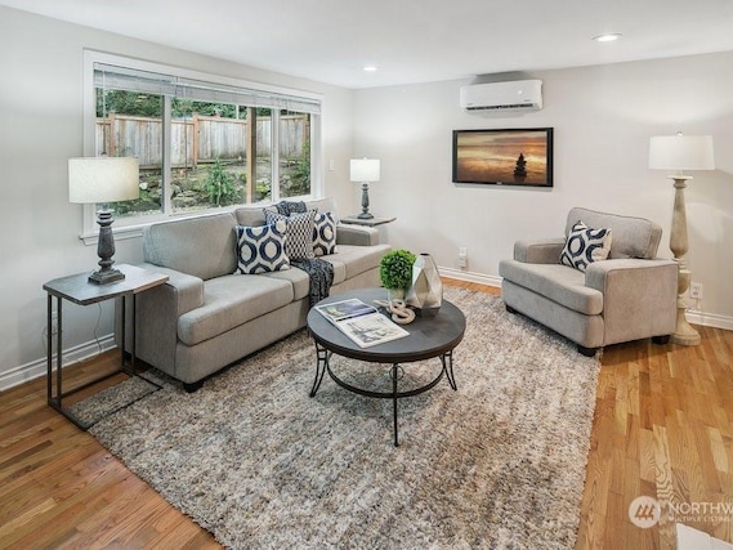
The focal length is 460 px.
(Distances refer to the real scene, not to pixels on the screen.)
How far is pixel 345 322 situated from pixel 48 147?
2.19m

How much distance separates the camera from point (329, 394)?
276cm

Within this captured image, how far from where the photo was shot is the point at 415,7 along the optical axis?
2.67m

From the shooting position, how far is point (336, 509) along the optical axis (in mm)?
1861

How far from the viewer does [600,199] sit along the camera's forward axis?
14.2 feet

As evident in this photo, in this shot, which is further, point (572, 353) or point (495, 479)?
point (572, 353)

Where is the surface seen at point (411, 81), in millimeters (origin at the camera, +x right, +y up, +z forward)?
(507, 2166, 5203)

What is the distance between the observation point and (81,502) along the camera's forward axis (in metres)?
1.93

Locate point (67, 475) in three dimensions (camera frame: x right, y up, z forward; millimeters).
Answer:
(-1331, -896, 2097)

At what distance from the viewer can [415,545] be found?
1678mm

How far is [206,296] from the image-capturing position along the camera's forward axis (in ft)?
10.00

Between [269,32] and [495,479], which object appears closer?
[495,479]

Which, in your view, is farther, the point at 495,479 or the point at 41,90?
the point at 41,90

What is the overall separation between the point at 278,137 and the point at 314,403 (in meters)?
3.24

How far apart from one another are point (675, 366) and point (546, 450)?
159cm

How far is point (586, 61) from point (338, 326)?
132 inches

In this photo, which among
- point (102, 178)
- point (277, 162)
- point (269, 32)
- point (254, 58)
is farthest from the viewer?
point (277, 162)

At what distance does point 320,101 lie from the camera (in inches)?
208

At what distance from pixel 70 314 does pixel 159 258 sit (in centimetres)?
68

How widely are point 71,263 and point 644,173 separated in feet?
15.1

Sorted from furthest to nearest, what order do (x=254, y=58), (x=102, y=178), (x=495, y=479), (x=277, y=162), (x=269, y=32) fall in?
1. (x=277, y=162)
2. (x=254, y=58)
3. (x=269, y=32)
4. (x=102, y=178)
5. (x=495, y=479)

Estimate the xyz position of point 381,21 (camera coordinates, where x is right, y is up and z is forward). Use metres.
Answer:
(0.10, 1.60, 2.93)

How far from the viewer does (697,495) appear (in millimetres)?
1931
